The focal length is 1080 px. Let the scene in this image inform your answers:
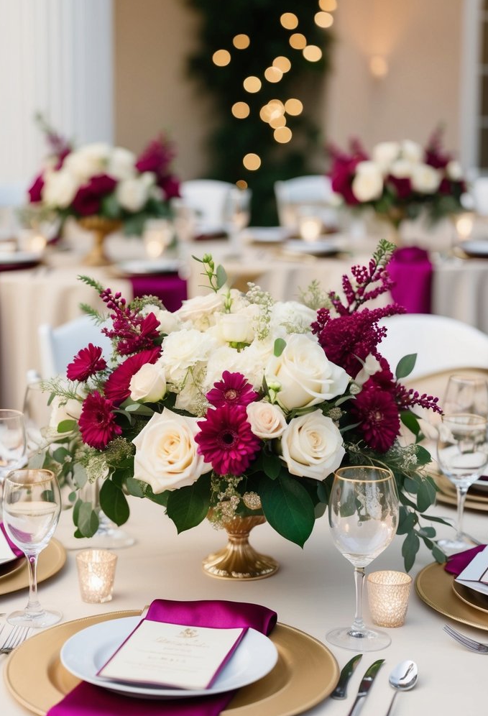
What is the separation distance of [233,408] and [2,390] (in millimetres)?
2737

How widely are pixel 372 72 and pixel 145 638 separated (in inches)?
271

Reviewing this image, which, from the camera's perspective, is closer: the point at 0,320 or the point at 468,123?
the point at 0,320

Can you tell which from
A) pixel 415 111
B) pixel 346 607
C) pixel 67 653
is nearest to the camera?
pixel 67 653

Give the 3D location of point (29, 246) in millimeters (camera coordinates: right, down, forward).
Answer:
(-801, -414, 4023)

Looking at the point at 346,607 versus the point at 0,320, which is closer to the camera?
the point at 346,607

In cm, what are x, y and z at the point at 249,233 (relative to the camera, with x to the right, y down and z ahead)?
(3, -55, 482)

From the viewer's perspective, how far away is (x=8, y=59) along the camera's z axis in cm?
534

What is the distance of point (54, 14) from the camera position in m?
5.24

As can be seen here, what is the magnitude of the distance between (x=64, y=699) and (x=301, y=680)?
0.26 m

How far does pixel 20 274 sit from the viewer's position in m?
3.78

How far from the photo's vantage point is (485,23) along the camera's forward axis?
8143mm

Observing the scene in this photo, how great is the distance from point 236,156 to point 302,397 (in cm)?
616

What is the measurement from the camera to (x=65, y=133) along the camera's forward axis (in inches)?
215

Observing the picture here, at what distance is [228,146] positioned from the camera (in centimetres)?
733

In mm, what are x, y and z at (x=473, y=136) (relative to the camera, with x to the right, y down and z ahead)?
(1730, -1673, 8162)

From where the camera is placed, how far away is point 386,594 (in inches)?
53.9

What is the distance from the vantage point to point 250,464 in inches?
54.0

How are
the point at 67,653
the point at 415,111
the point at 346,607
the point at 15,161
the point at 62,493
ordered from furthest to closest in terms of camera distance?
the point at 415,111, the point at 15,161, the point at 62,493, the point at 346,607, the point at 67,653

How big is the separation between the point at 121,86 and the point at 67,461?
231 inches

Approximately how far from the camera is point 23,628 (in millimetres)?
1346

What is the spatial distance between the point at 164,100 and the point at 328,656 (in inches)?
253
